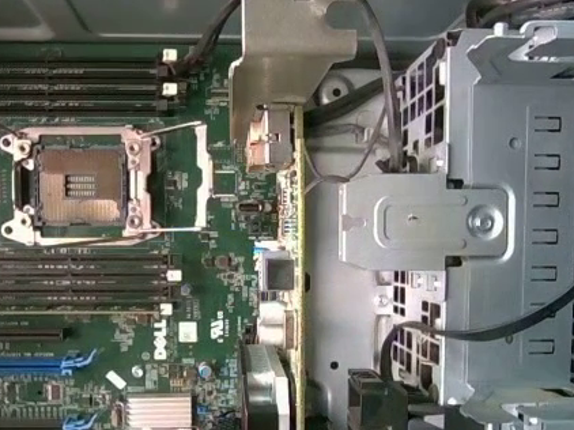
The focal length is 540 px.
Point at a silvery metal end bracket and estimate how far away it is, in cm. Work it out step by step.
Position in the image: (401, 221)
Edges: (339, 222), (508, 222)
Size in pixels = 508 - 339 = 169 px
Actual size: about 8.7 cm
Distance = focal length * actual size / size in pixels = 540 * 8.7 / 169 = 27.8 cm
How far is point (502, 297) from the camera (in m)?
0.28
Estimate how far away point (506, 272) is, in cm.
27.5
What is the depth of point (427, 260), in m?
0.27
